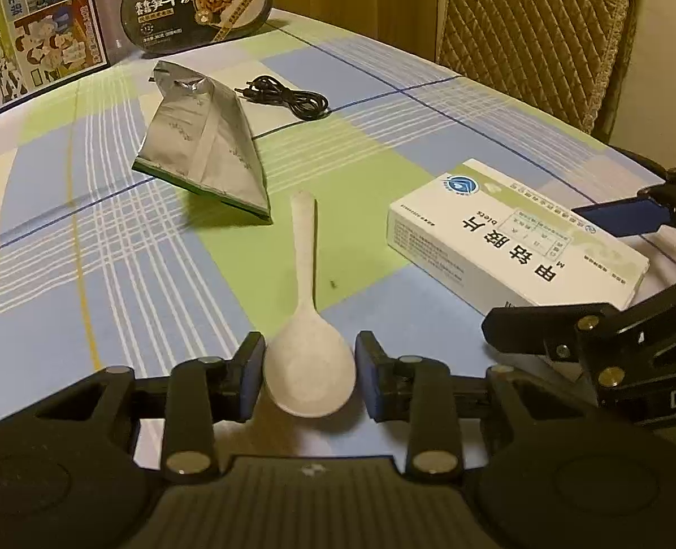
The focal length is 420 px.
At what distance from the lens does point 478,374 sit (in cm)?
16.6

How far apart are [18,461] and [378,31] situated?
3.241 ft

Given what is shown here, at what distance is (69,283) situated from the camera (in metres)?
0.211

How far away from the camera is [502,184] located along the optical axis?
0.207 metres

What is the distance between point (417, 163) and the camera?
275mm

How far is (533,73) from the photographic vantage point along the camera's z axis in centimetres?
68.4

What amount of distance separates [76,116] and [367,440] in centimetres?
44.0

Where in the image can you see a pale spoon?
[305, 242]

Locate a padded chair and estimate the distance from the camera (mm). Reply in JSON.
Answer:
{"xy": [536, 22], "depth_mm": 623}

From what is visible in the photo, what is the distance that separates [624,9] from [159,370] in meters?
0.782

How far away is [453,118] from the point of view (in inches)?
12.62

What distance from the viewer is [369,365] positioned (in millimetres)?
114

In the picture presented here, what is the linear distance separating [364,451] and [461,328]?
7.1 centimetres

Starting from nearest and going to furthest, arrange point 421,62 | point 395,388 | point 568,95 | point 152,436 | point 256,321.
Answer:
point 395,388 < point 152,436 < point 256,321 < point 421,62 < point 568,95

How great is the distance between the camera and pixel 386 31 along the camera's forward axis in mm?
849

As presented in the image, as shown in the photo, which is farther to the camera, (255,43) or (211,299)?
(255,43)

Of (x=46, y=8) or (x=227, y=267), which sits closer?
(x=227, y=267)

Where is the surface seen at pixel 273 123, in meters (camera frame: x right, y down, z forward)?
(-0.052, -0.122, 0.324)

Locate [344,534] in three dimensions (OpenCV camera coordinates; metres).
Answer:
(0.001, 0.035, 0.050)

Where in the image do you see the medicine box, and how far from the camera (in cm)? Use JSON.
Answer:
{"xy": [502, 231], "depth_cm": 18.5}
